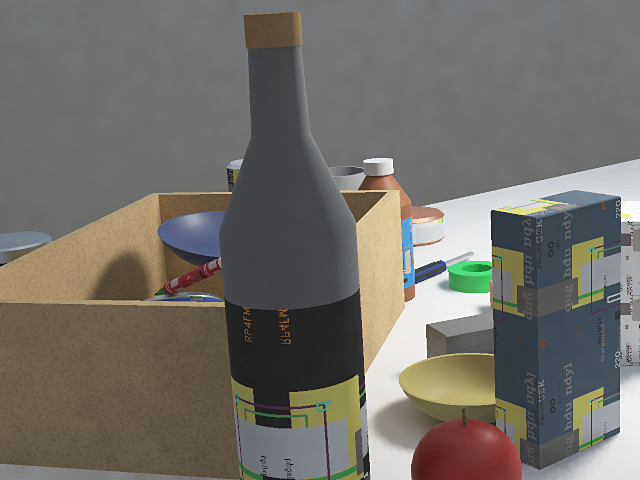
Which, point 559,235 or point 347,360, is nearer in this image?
point 347,360

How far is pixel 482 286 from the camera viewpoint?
3.453 ft

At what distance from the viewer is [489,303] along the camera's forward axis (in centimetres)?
101.9

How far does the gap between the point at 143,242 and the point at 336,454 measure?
508 millimetres

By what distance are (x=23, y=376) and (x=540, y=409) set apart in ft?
1.144

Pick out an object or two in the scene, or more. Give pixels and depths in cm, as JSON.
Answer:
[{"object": "pen", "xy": [191, 277], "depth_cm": 83.5}, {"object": "screwdriver", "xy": [437, 267], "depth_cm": 112.3}]

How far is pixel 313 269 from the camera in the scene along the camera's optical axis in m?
0.533

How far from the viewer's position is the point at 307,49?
4105mm

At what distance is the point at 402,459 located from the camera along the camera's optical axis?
0.693 metres

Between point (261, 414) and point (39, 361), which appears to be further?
point (39, 361)

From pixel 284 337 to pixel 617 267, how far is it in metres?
0.261

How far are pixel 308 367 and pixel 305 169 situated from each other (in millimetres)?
105

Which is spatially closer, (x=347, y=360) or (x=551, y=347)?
(x=347, y=360)

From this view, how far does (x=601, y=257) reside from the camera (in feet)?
2.194

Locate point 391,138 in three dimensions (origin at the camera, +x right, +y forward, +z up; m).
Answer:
(0.293, 4.189, 0.416)

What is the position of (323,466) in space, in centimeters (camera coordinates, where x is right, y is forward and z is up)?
(0.2, 55.8, -12.4)

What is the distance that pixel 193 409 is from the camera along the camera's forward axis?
0.675 meters

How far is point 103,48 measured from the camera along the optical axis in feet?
13.466
